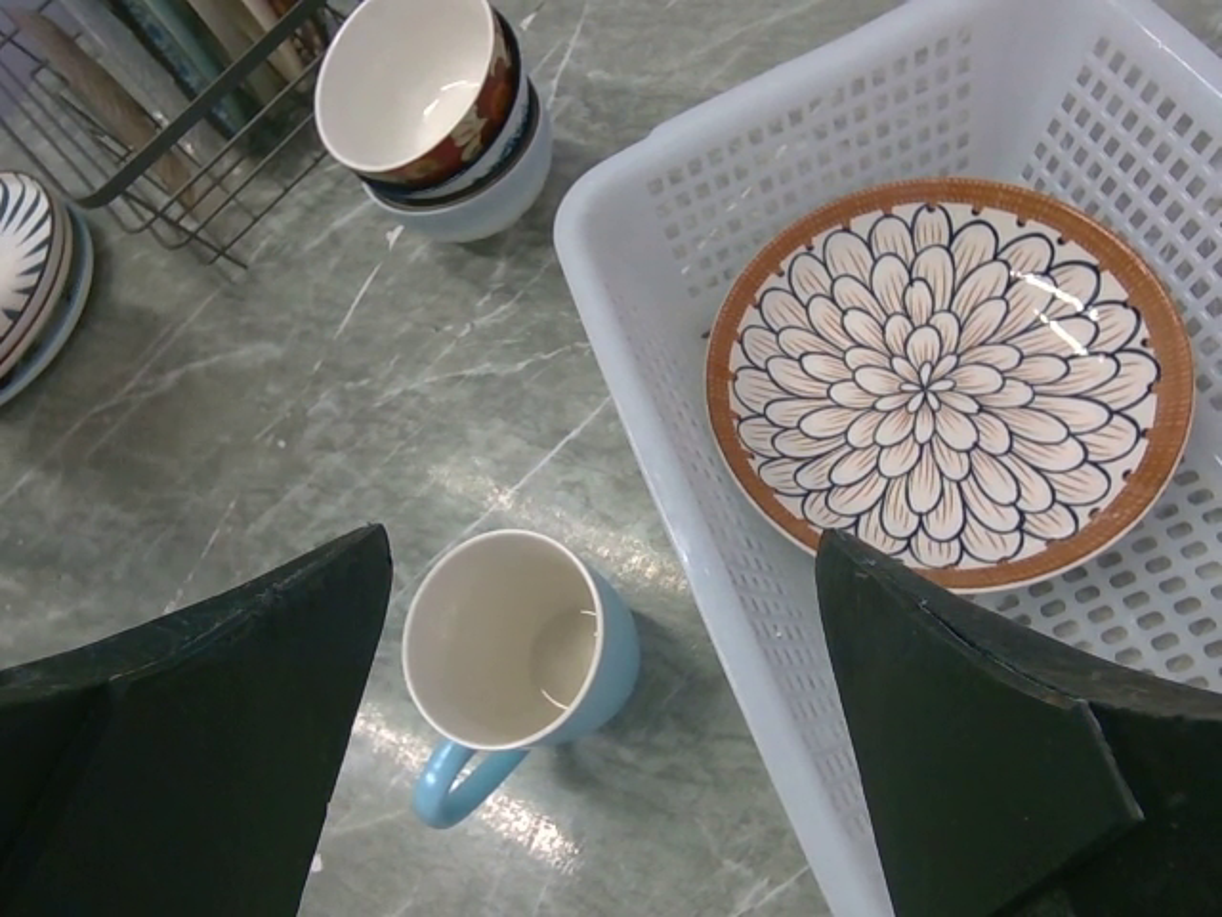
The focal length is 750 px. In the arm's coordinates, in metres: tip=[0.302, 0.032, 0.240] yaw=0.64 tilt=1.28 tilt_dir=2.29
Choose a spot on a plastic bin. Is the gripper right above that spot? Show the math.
Plastic bin: pixel (1079, 100)
Where the gripper would land: (707, 641)
Error right in the picture ≈ 0.174 m
Error up in the picture ≈ 0.239 m
Picture right, in the arm's axes = (cos(yaw), sin(yaw)) = (cos(0.64), sin(0.64)) = (0.802, 0.597)
Picture up, in the arm's axes = (-sin(yaw), cos(yaw)) = (-0.597, 0.802)
Move = error right * picture right + error up * picture up = 0.174 * (0.802, 0.597) + 0.239 * (-0.597, 0.802) = (-0.003, 0.296) m
Target = tip + move = (0.302, 0.032) + (-0.003, 0.296) = (0.299, 0.328) m
Length of the move = sqrt((-0.003)^2 + 0.296^2) = 0.296 m
Lined up (within 0.02 m)? 0.296 >= 0.02, so no
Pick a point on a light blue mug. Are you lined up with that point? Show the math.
Light blue mug: pixel (520, 639)
Where the gripper would land: (707, 641)
Error right in the picture ≈ -0.103 m
Error up in the picture ≈ 0.016 m
Picture right, in the arm's axes = (cos(yaw), sin(yaw)) = (cos(0.64), sin(0.64)) = (0.802, 0.597)
Picture up, in the arm's axes = (-sin(yaw), cos(yaw)) = (-0.597, 0.802)
Move = error right * picture right + error up * picture up = -0.103 * (0.802, 0.597) + 0.016 * (-0.597, 0.802) = (-0.092, -0.049) m
Target = tip + move = (0.302, 0.032) + (-0.092, -0.049) = (0.210, -0.017) m
Length of the move = sqrt((-0.092)^2 + (-0.049)^2) = 0.104 m
Lined up (within 0.02 m)? 0.104 >= 0.02, so no
